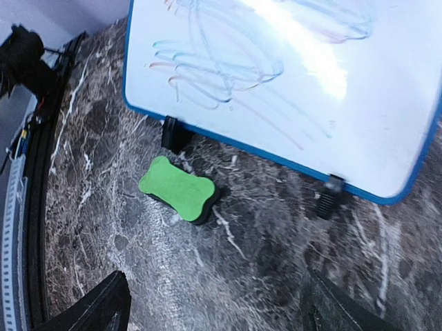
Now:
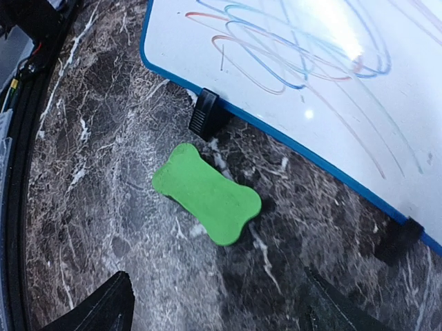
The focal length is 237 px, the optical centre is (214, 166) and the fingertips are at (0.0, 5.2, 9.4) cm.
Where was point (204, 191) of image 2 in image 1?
[174, 185]
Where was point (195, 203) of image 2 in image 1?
[169, 194]
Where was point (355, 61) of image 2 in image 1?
[258, 73]
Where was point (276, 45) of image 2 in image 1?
[207, 75]
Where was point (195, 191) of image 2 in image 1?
[168, 186]
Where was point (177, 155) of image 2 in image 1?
[154, 165]
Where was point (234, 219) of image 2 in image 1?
[196, 201]
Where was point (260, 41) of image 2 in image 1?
[197, 75]
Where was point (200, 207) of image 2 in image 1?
[172, 197]
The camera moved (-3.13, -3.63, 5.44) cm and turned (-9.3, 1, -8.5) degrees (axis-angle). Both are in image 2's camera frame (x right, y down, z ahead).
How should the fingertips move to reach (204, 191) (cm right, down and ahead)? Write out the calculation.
Same point in image 1: (174, 185)
Lens distortion: small
Corrected for the turn = (174, 185) rotated by (9.3, -1, 8.5) degrees = (170, 140)
Parallax in y = 140 - 191 = -51 px
Pixels from centre = 140 - 166 = -26 px
Depth = (focal length * move down - pixels from centre * move ahead) / parallax = (237 * (-3.63) - (-26) * 5.44) / (-51) = (-860.31 - (-141.44)) / (-51) = -718.87 / (-51) = 14.1 cm
Right of the camera = (x - centre x) * depth / focal length = (204 - 214) * 14.1 / 237 = -0.6 cm
Down from the camera = (y - centre y) * depth / focal length = (191 - 166) * 14.1 / 237 = 1.5 cm
Offset = (right, down, depth) - fingertips = (-0.6, 1.5, 14.1) - (0.0, 5.2, 9.4) = (-0.6, -3.7, 4.7) cm
Between the fingers? no
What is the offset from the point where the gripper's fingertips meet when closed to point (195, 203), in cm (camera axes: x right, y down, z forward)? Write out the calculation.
Same point in image 1: (169, 194)
Lens distortion: small
Corrected for the turn = (169, 194) rotated by (9.3, -1, 8.5) degrees = (164, 148)
Parallax in y = 148 - 203 = -55 px
Pixels from centre = 148 - 166 = -18 px
Depth = (focal length * move down - pixels from centre * move ahead) / parallax = (237 * (-3.63) - (-18) * 5.44) / (-55) = (-860.31 - (-97.92)) / (-55) = -762.39 / (-55) = 13.9 cm
Right of the camera = (x - centre x) * depth / focal length = (195 - 214) * 13.9 / 237 = -1.1 cm
Down from the camera = (y - centre y) * depth / focal length = (203 - 166) * 13.9 / 237 = 2.2 cm
Offset = (right, down, depth) - fingertips = (-1.1, 2.2, 13.9) - (0.0, 5.2, 9.4) = (-1.1, -3.0, 4.5) cm
Between the fingers? no
